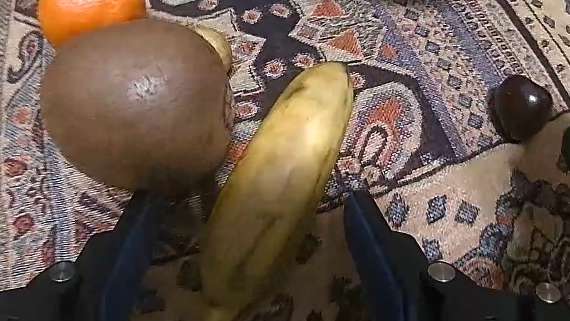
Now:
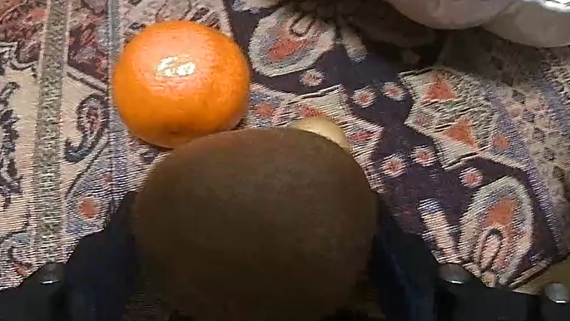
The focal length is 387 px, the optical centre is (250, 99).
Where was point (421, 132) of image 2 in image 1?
[305, 42]
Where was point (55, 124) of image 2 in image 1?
[2, 56]
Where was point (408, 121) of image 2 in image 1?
[292, 34]
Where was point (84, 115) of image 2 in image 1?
[24, 47]
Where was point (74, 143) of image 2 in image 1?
[15, 69]
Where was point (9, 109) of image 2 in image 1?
out of view
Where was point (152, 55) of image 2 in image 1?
out of view
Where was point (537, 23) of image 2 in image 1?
out of view
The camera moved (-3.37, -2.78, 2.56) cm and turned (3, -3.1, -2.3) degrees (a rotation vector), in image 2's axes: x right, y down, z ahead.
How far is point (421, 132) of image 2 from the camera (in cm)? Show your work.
Same point in image 1: (305, 42)
Lens distortion: too large to triangulate
Depth by eye: about 14.1 cm
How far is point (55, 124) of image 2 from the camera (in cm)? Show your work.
Same point in image 1: (2, 56)
Lens distortion: too large to triangulate
Depth by eye: about 14.5 cm
